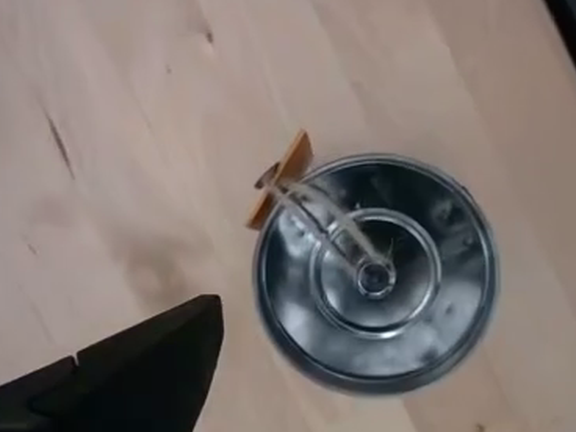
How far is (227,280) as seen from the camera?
0.833ft

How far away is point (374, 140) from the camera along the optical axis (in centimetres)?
24.0

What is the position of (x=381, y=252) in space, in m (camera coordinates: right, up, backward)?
(0.028, -0.011, -0.151)

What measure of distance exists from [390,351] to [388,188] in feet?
0.17

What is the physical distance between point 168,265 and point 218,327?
0.16 meters

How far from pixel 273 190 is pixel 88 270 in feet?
0.48

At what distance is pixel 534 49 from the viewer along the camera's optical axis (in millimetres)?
227

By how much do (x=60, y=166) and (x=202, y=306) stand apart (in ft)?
0.63

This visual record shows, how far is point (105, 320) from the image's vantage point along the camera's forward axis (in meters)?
0.27

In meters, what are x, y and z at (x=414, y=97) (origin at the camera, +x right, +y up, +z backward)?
(0.060, 0.056, -0.236)

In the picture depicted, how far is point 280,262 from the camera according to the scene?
157mm

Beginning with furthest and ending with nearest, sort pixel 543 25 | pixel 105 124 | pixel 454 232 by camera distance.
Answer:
pixel 105 124 → pixel 543 25 → pixel 454 232

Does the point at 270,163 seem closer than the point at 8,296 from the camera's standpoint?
Yes

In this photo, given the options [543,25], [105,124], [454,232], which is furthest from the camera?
[105,124]

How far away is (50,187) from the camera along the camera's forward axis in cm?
26.5

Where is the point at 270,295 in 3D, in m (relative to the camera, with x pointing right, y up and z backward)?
(-0.005, -0.024, -0.158)

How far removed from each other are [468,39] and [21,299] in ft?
0.83

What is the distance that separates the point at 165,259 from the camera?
0.847ft

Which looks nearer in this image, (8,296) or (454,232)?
(454,232)

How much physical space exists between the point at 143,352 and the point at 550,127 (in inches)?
8.57

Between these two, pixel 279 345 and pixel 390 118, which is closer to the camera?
pixel 279 345

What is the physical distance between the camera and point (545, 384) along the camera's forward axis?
0.23 metres

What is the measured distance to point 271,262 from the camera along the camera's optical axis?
0.517ft
